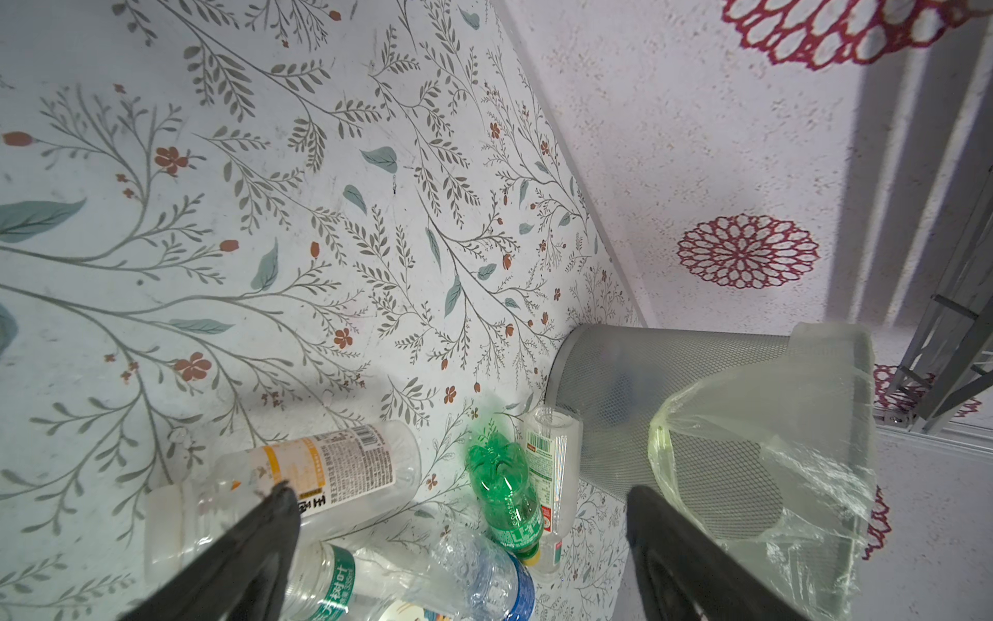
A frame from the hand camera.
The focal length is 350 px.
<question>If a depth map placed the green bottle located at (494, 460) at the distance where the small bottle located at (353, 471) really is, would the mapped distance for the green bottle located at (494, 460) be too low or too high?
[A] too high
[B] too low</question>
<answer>B</answer>
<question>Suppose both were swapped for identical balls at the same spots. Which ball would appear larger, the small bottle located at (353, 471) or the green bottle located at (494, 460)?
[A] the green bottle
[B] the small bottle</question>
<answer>B</answer>
